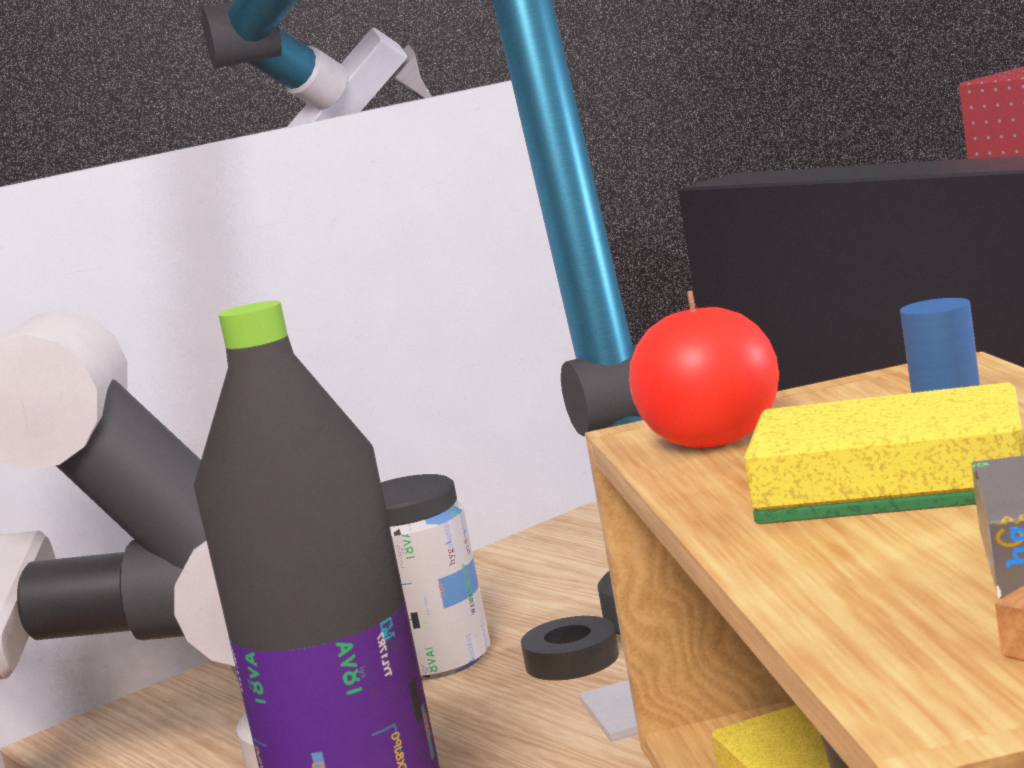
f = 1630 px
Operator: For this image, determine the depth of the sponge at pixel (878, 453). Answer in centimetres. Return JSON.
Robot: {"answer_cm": 67.8}
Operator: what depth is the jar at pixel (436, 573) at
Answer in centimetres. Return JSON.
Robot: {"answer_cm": 108.9}
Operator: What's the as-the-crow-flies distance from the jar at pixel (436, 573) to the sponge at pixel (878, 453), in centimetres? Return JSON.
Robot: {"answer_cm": 46.9}
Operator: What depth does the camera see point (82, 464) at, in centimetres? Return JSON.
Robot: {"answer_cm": 93.8}
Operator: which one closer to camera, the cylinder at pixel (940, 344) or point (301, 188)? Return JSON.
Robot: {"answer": "cylinder at pixel (940, 344)"}
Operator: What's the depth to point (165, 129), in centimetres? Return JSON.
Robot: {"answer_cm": 340.8}
